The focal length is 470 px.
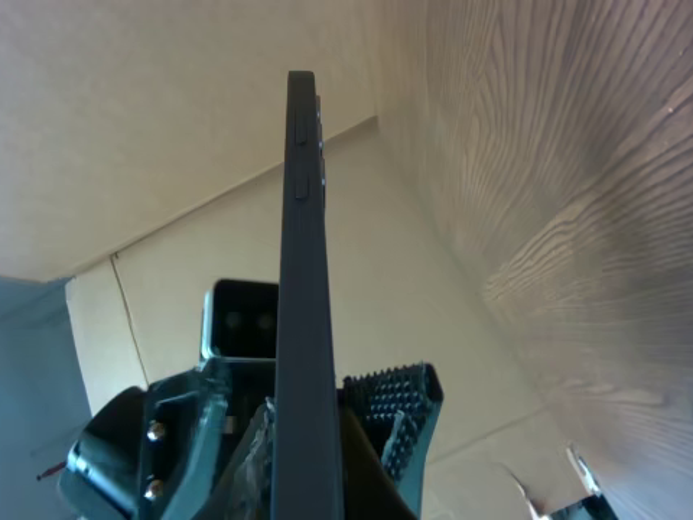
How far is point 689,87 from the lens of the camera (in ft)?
0.687

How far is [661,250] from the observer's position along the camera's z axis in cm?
28.8

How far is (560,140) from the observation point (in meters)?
0.329

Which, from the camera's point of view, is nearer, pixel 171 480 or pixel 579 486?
pixel 171 480

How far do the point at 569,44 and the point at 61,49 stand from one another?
481 millimetres

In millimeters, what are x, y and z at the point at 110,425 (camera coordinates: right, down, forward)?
(-131, 92, 253)

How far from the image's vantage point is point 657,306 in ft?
1.071

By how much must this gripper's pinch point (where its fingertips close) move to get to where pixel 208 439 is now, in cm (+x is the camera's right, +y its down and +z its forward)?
(-3.7, 2.1, 4.7)

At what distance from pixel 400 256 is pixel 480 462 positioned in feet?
1.281

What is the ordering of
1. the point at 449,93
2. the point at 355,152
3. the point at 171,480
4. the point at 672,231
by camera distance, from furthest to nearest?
the point at 355,152 > the point at 449,93 > the point at 672,231 > the point at 171,480

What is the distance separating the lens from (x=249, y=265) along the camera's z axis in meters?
0.974

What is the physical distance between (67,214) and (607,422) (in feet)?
2.746

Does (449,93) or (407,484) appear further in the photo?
(449,93)

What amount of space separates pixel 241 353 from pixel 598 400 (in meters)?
0.474

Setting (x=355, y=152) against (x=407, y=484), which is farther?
(x=355, y=152)

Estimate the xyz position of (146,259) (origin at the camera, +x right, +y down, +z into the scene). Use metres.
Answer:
(-0.444, -0.002, 1.015)

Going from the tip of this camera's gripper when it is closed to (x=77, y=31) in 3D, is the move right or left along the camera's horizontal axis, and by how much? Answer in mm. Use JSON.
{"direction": "left", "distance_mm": 270}

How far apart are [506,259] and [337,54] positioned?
37.5 centimetres

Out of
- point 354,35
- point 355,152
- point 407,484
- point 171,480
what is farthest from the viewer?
point 355,152

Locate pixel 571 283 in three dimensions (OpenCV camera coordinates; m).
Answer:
(0.208, 0.022, 0.446)

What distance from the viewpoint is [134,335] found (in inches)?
39.08

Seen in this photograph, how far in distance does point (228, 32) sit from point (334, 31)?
15.2 cm

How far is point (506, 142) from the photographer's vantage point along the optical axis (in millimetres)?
415

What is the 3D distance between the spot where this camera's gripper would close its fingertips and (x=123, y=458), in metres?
0.199

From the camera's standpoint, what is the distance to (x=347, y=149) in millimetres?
987

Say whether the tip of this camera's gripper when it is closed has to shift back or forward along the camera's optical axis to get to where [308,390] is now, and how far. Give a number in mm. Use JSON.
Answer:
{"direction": "back", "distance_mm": 22}

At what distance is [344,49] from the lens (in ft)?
2.220
